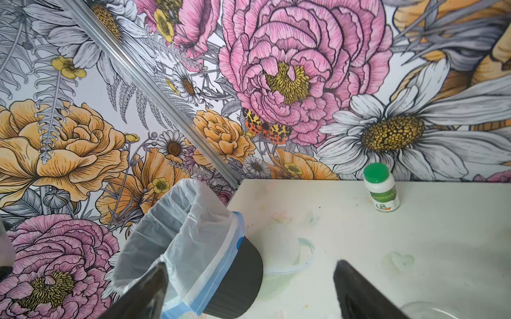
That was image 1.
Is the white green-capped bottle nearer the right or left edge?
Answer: Right
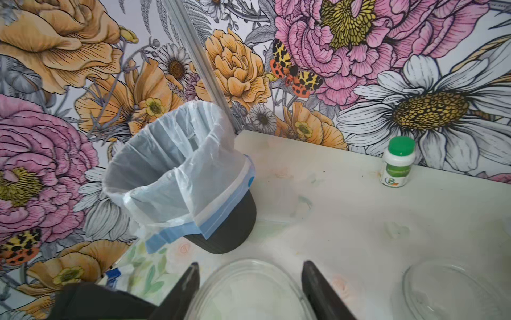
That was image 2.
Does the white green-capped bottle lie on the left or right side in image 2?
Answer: Right
